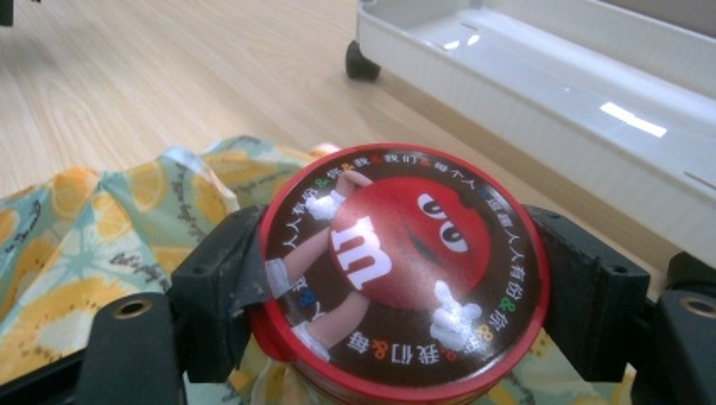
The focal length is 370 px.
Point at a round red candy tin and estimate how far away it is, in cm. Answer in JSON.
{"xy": [399, 272], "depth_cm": 7.7}
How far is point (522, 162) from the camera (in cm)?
28.2
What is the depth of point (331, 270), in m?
0.08
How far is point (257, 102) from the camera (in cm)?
32.4
